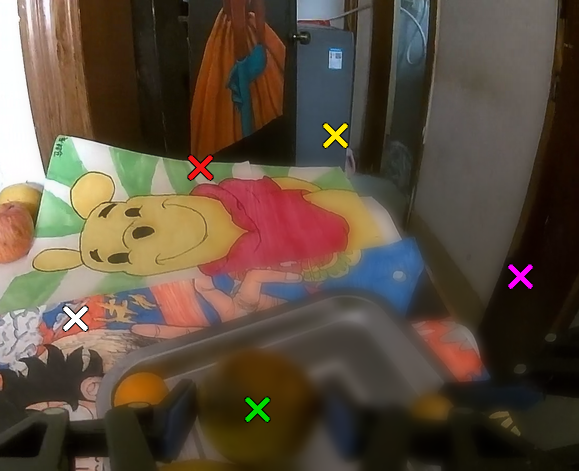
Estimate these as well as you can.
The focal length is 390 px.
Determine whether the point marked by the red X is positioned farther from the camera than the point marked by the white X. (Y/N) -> Y.
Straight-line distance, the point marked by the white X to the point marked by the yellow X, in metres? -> ~1.751 m.
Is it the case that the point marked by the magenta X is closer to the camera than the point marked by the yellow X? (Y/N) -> Y.
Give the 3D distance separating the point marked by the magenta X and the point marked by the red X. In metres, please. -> ~0.779 m.
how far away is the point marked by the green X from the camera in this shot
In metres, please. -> ~0.130 m.
